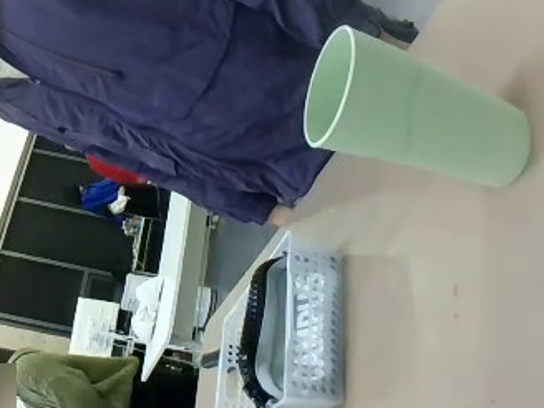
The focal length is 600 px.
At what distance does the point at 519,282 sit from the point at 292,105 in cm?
45.7

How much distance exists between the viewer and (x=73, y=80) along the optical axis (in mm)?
777

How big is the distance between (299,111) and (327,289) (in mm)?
257

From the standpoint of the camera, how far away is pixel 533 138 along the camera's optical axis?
1.396 ft

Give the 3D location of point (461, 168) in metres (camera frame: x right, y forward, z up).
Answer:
(0.136, 0.419, 0.028)

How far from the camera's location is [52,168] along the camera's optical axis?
539.5 centimetres

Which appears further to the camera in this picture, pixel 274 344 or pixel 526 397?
pixel 274 344

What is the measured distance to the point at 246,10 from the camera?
745 mm

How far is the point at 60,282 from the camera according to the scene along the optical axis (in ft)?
17.138

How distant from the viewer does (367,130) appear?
38.8 cm

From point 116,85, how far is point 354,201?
34.2 cm

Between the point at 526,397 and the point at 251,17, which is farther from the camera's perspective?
the point at 251,17

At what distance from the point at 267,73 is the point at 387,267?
1.027 feet

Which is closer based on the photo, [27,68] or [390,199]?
[390,199]

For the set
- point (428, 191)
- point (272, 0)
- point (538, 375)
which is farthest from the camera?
point (272, 0)

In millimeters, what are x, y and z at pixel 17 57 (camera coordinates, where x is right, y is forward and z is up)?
(-344, 773, 213)

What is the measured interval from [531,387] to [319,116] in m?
0.239

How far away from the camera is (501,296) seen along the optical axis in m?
0.422

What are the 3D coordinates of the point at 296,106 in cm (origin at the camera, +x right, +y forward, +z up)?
(3.4, 80.2, 13.0)

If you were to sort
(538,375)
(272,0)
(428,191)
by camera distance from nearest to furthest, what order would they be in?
(538,375)
(428,191)
(272,0)

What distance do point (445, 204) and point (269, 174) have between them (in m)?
0.396

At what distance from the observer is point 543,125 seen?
41.8cm

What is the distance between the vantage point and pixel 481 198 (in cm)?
47.5
